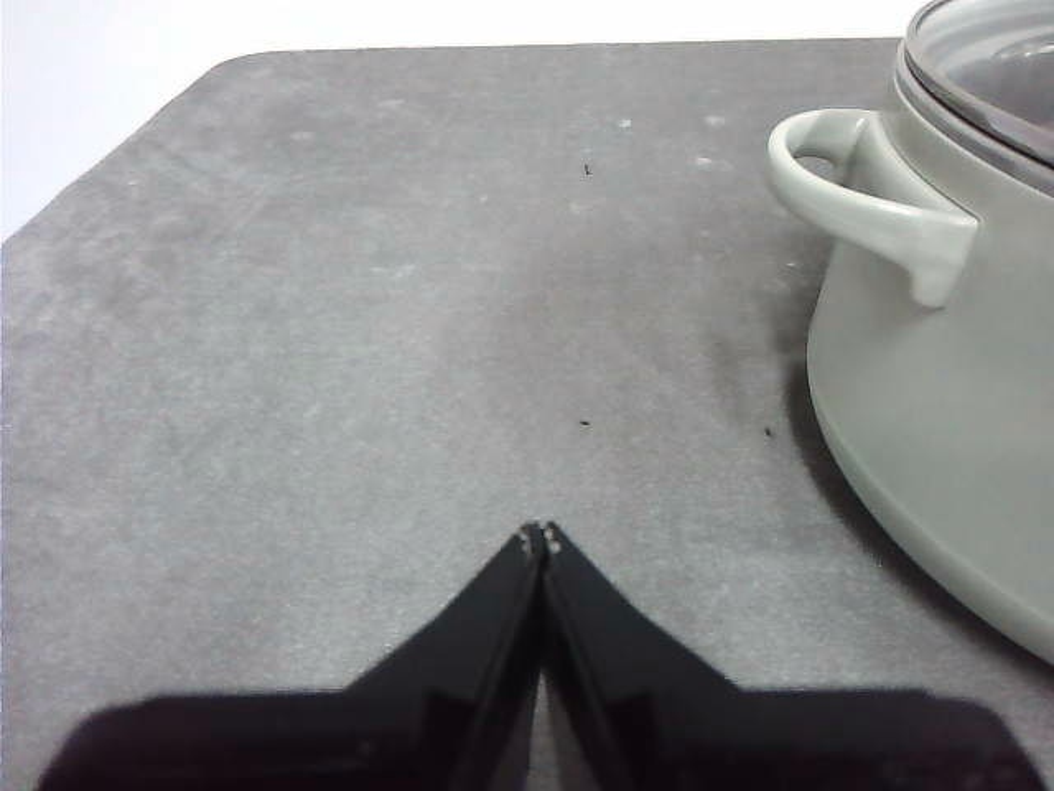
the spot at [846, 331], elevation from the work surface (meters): 0.060
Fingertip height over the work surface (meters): 0.100
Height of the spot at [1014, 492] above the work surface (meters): 0.060
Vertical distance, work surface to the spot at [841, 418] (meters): 0.036
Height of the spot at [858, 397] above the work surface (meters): 0.048
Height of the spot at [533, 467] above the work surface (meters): 0.000
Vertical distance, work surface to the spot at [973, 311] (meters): 0.098
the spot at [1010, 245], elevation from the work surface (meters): 0.117
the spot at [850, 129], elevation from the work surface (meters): 0.118
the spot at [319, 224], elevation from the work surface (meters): 0.000
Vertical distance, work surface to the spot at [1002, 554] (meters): 0.041
